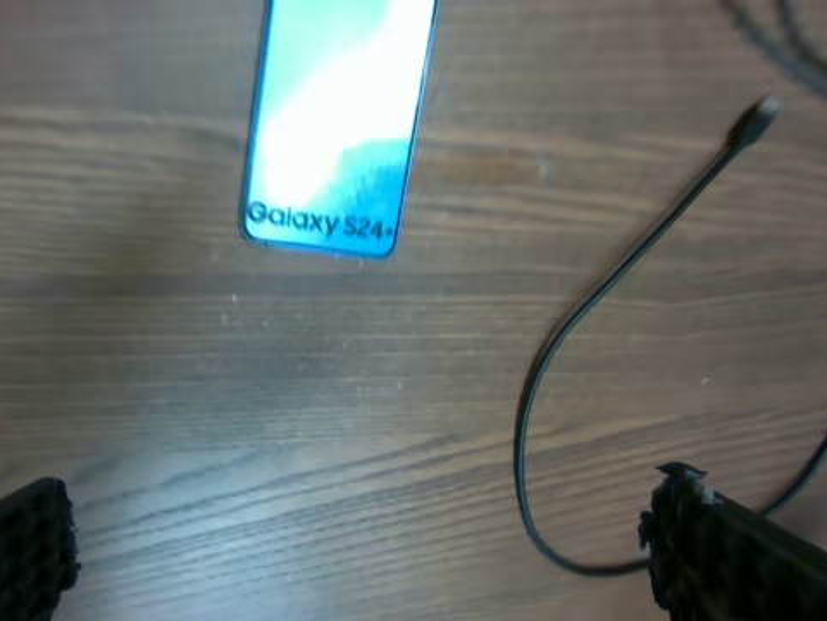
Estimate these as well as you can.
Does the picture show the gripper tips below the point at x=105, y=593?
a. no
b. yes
a
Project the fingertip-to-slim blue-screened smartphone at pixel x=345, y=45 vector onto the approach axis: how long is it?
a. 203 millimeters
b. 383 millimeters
a
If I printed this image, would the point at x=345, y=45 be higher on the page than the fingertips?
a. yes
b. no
a
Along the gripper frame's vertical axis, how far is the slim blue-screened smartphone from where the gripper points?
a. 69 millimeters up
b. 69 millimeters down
a
